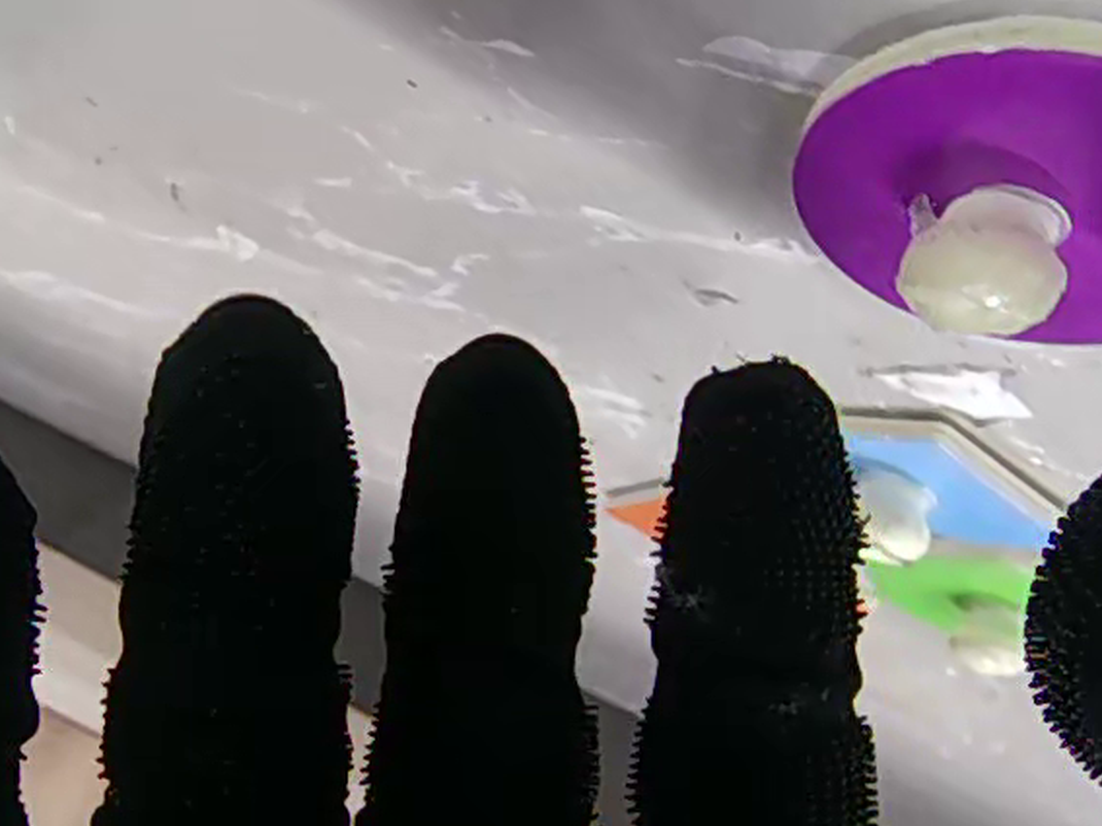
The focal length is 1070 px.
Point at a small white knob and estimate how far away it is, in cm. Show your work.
Location: (980, 267)
Opposite edges: (977, 333), (988, 187)
Span in the image = √((988 − 977)² + (333 − 187)²) = 146 px
Real span ≈ 1.3 cm
Distance from the camera = focal length × real span / span in the image = 1070 × 1.3 / 146 = 9.5 cm
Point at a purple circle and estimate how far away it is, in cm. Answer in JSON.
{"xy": [1085, 127], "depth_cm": 8.8}
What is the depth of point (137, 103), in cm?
16.5
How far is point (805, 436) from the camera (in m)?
0.099
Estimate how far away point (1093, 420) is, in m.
0.130
